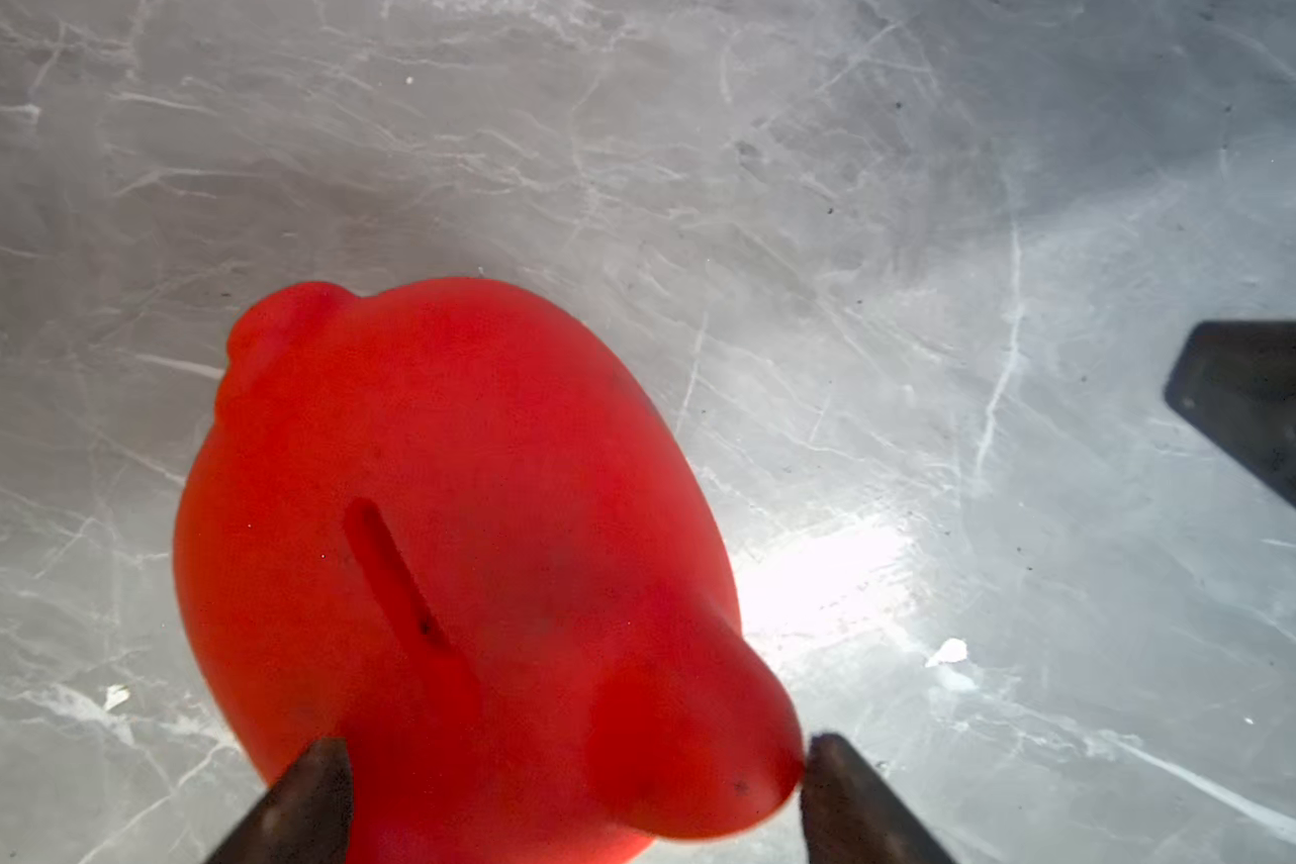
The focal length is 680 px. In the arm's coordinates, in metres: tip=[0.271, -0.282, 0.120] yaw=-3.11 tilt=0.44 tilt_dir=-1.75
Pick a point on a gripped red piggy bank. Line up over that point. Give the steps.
Gripped red piggy bank: pixel (453, 570)
Spot straight below the gripper: (582, 763)
Offset right in the image ≈ -0.018 m
Offset up in the image ≈ 0.026 m
Image right, in the arm's axes = (cos(yaw), sin(yaw)) = (cos(-3.11), sin(-3.11)) = (-1.000, -0.032)
Image up, in the arm's axes = (-sin(yaw), cos(yaw)) = (0.032, -1.000)
Move = offset right × image right + offset up × image up = -0.018 × (-1.000, -0.032) + 0.026 × (0.032, -1.000) = (0.019, -0.025) m
Target = tip + move = (0.271, -0.282) + (0.019, -0.025) = (0.290, -0.307) m
Length of the move = √(0.019² + (-0.025)²) = 0.031 m
Lined up already (within 0.02 m)? 0.031 ≥ 0.02, so no
